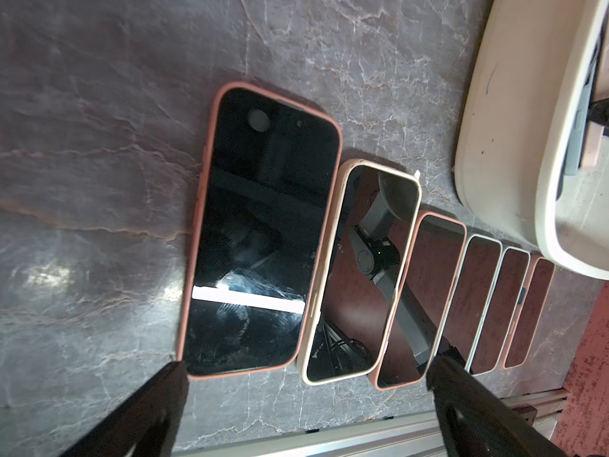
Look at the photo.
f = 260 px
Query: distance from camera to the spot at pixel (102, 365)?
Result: approximately 13.0cm
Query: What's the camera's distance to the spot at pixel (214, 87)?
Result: approximately 12.7cm
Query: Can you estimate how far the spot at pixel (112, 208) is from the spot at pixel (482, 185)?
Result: approximately 23.0cm
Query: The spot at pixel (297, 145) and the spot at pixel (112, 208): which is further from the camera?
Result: the spot at pixel (297, 145)
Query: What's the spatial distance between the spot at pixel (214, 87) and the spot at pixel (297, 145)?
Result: approximately 4.9cm
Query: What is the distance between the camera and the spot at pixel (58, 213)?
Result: approximately 11.0cm
